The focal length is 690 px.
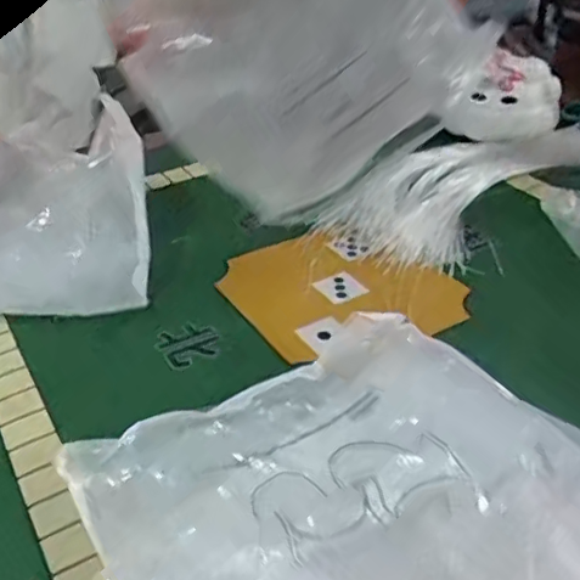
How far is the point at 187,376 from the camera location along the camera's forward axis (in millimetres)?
604

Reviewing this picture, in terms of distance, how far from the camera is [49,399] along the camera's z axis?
0.58 meters

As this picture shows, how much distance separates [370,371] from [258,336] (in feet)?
0.44

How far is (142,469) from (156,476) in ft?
0.04

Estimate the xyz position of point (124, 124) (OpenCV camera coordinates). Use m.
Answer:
(-0.199, -0.199, 0.808)

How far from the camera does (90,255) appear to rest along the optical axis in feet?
2.38

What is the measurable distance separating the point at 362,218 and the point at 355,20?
22.7 cm

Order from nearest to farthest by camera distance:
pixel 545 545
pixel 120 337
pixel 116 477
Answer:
1. pixel 545 545
2. pixel 116 477
3. pixel 120 337

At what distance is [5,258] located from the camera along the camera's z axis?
0.73 m

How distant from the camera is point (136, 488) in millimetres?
476

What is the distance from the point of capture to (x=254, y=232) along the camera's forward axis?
2.561 ft

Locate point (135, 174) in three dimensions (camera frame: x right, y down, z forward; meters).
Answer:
(-0.176, -0.132, 0.769)

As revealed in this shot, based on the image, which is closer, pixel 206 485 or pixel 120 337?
pixel 206 485

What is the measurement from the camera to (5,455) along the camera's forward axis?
529 millimetres

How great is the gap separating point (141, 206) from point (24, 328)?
0.19 m

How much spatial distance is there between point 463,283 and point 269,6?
352mm

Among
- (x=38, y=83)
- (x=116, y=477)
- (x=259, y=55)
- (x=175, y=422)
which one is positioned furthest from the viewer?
(x=38, y=83)

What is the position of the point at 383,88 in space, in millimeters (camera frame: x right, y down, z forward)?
(102, -221, 754)

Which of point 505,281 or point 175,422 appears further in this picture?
point 505,281

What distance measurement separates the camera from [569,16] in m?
1.41

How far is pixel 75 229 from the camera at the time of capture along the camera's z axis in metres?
0.76

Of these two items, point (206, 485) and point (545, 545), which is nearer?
point (545, 545)

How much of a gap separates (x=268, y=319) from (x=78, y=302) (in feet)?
0.63
